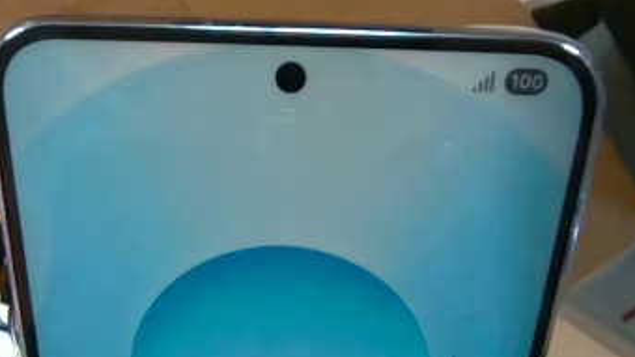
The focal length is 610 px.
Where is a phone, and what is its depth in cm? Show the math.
Pixel: (292, 189)
Opposite edges: (16, 289), (554, 298)
Apparent size = sqrt((554 - 16)^2 + (298 - 289)^2) = 538 px
Real size: about 6.9 cm
Distance from the camera = focal length * real size / apparent size = 610 * 6.9 / 538 = 7.8 cm
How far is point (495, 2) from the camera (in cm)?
91.0
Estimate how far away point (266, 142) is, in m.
0.070
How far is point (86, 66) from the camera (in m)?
0.068
